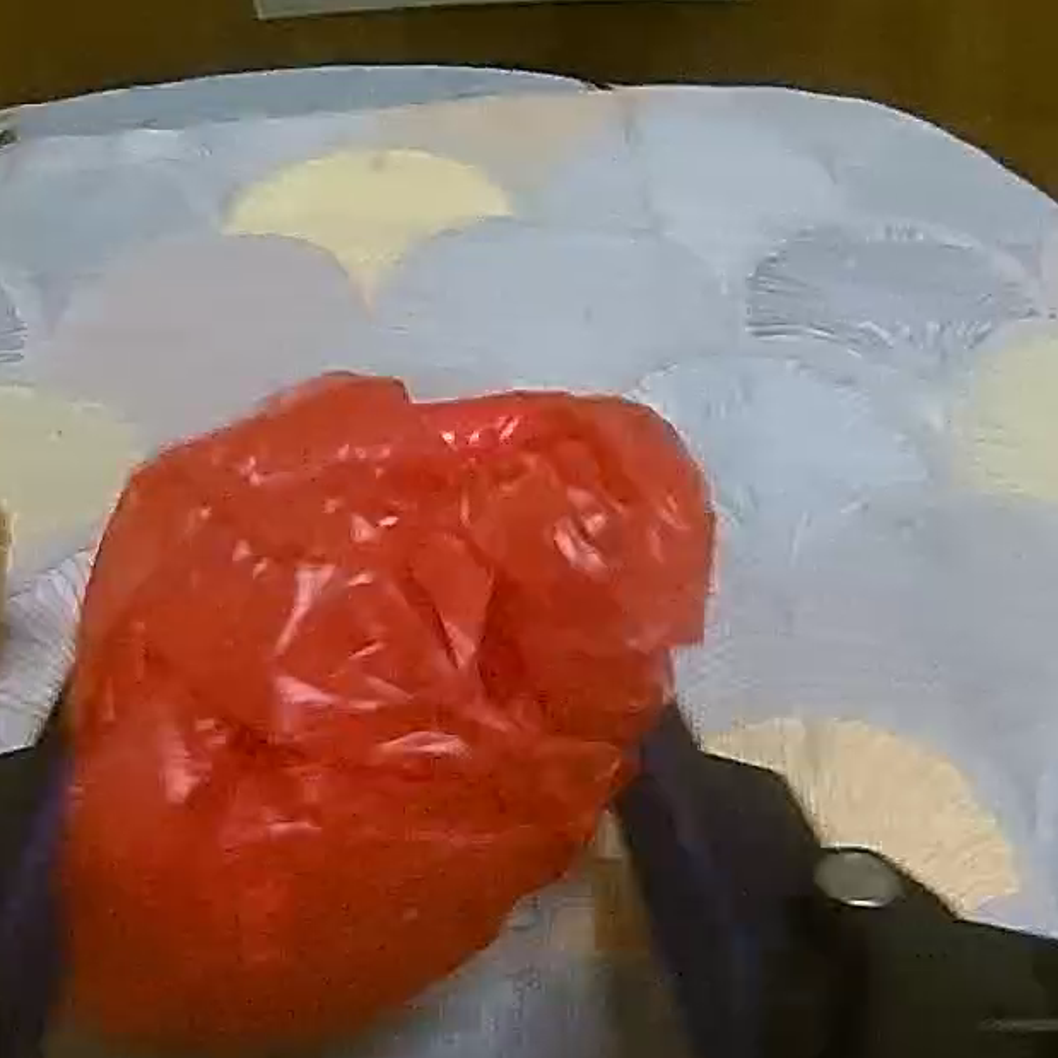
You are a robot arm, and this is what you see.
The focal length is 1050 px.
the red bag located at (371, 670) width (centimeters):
5
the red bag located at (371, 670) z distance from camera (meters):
0.09
